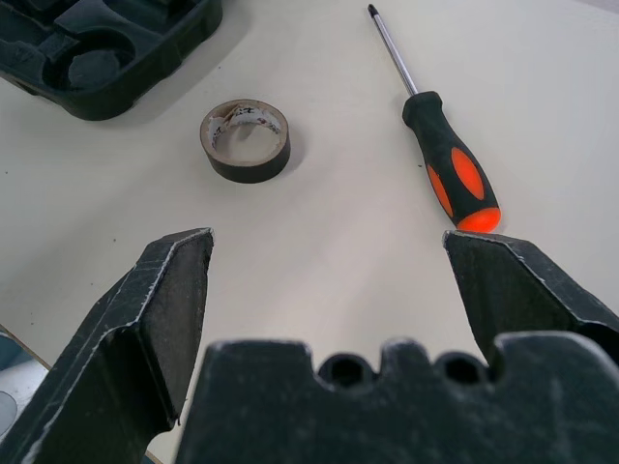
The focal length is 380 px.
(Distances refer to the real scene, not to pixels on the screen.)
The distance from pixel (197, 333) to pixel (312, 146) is eighteen centimetres.
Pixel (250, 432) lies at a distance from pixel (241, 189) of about twenty centimetres.
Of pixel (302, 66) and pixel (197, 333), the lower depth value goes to pixel (197, 333).
